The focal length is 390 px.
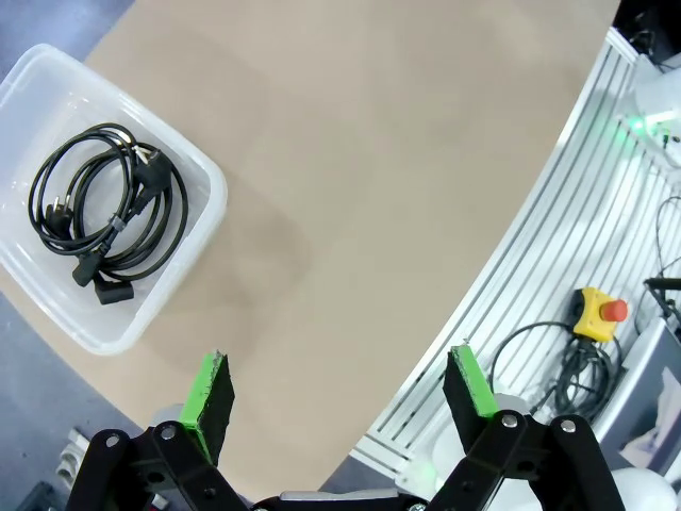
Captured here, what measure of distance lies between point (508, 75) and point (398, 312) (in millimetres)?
345

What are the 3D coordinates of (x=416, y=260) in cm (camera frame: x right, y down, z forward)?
(8.7, -0.2, 43.2)

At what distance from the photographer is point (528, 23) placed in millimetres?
443

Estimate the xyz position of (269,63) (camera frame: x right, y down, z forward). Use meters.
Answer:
(-0.084, -0.240, 0.420)

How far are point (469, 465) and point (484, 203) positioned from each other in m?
0.405

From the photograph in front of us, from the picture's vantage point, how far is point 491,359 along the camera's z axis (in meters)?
0.593

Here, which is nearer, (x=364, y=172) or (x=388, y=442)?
(x=364, y=172)

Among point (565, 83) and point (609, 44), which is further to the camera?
point (609, 44)

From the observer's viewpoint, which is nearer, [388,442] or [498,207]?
[498,207]

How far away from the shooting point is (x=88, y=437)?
1241mm

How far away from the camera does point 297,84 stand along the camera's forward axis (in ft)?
1.386

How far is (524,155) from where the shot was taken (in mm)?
441

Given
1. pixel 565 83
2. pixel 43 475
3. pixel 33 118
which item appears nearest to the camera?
pixel 33 118

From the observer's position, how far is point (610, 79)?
61.0 cm

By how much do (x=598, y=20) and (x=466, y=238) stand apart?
48.1 centimetres

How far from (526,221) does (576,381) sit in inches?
12.38

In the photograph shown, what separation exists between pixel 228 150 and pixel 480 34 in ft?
1.207

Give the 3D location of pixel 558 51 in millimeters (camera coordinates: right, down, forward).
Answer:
(324, -311, 446)

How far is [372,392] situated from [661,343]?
0.604 m

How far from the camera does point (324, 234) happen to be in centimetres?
42.5

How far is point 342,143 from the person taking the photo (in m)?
0.426

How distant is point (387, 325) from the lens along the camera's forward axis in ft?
1.412

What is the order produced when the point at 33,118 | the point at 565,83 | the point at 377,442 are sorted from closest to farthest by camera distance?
the point at 33,118
the point at 565,83
the point at 377,442
